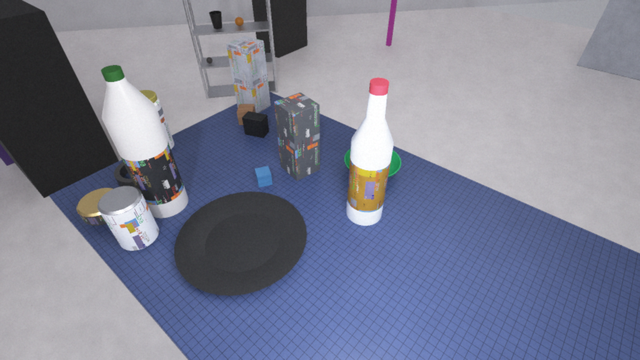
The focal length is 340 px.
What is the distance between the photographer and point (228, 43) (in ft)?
3.07

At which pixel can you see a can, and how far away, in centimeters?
(128, 218), 61.3 centimeters

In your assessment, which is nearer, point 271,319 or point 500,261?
point 271,319

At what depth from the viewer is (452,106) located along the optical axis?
98.29 inches

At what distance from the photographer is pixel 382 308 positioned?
22.82 inches

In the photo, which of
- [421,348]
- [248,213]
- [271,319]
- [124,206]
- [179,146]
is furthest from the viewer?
[179,146]

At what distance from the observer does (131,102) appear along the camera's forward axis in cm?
57.8

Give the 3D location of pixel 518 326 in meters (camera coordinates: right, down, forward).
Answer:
(0.321, 0.237, 0.555)

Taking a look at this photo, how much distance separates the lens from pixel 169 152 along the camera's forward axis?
0.67 meters

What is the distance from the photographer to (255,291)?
23.08 inches

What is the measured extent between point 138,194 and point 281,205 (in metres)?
0.27

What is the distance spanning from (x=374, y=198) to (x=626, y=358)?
0.45m

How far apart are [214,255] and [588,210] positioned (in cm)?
187.6

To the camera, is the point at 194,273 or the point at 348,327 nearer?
the point at 348,327

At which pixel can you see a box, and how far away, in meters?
[298,135], 0.740 meters

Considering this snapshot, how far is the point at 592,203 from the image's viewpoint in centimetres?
175.9

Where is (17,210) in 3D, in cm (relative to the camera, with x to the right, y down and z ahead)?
(-152.2, 15.3, 173.2)

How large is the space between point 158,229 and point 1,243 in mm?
1450

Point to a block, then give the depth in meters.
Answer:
(263, 176), 0.787 meters

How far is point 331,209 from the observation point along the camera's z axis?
750 mm
